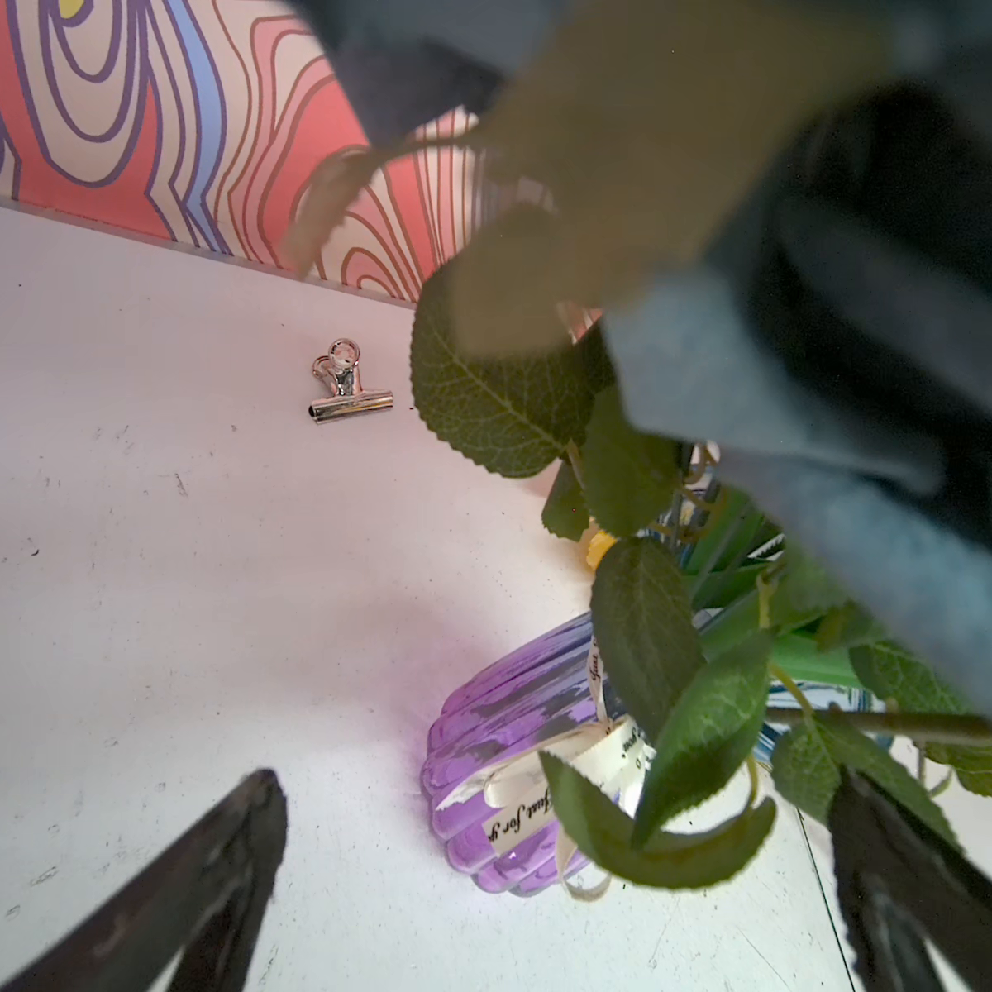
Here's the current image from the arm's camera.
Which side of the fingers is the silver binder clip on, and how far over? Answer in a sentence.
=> Taken left-right from the claw, the silver binder clip is located 15.5 centimetres left.
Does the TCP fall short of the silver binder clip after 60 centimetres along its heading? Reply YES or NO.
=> NO
